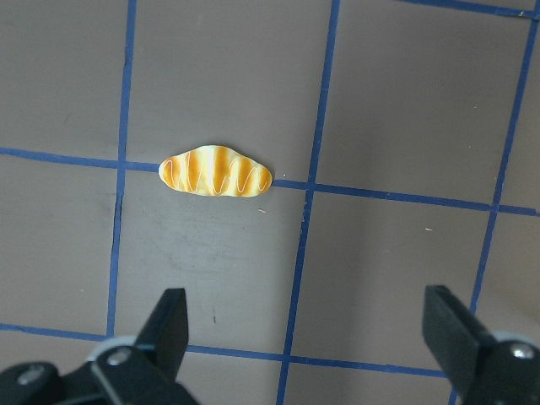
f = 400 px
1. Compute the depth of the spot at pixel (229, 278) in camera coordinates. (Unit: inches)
21 inches
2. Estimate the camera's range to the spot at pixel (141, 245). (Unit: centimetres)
52 centimetres
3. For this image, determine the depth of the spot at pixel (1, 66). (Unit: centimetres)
48 centimetres
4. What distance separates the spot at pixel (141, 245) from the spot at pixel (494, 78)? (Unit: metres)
0.49 metres
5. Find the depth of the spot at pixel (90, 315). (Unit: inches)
21 inches
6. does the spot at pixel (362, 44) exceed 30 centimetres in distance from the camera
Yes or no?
Yes
